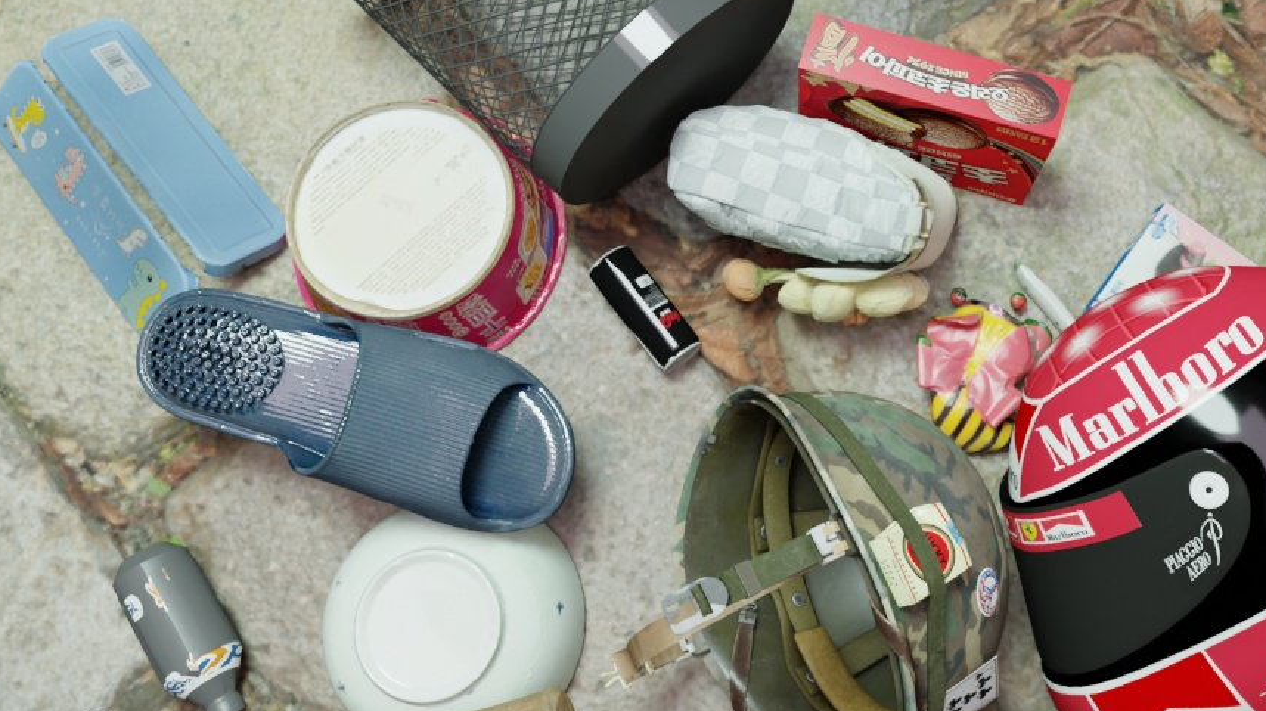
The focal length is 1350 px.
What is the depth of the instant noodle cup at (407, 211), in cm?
84.3
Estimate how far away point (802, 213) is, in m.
0.772
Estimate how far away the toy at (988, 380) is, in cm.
83.6
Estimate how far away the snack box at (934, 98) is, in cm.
83.2
